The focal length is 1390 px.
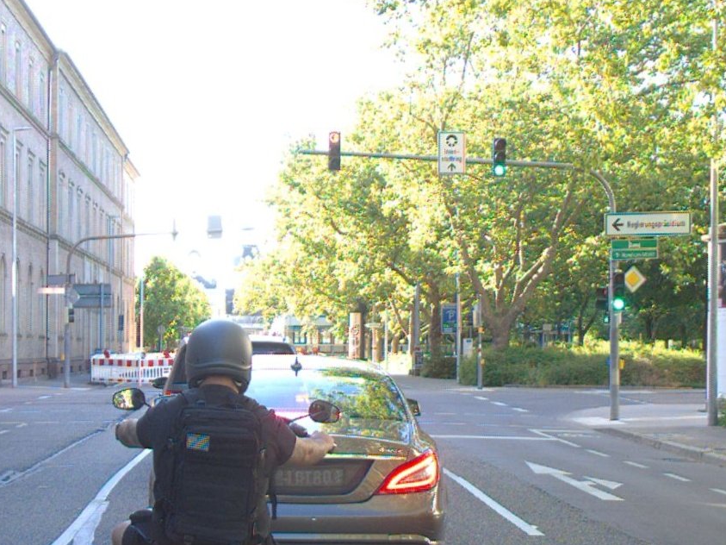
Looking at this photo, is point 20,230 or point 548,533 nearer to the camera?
point 548,533

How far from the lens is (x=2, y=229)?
48.9m

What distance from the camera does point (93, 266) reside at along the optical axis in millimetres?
73125

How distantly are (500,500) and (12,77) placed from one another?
133 ft

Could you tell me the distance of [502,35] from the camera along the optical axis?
2384cm

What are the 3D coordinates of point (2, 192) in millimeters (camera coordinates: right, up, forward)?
(-13072, 2750, 49917)

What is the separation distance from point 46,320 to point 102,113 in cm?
1855

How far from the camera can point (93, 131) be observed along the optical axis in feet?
245

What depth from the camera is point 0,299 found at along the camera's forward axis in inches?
1893

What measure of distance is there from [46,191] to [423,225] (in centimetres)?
1617

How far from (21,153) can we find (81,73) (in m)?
11.8

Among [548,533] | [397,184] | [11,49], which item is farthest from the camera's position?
[397,184]

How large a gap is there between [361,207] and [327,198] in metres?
4.12

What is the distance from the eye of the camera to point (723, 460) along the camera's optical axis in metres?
20.8

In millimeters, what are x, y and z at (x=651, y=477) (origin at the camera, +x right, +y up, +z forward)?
(3573, -2426, 17387)

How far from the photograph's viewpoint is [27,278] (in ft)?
179

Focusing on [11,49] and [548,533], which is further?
[11,49]

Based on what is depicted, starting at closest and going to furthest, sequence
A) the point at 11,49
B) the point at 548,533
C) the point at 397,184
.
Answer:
1. the point at 548,533
2. the point at 11,49
3. the point at 397,184

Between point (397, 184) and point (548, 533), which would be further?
point (397, 184)

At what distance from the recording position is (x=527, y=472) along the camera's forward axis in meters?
17.4

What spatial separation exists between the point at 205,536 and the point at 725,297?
29.5 metres

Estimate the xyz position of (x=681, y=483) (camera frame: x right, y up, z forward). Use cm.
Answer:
(379, -239, 1670)

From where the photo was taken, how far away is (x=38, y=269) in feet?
187
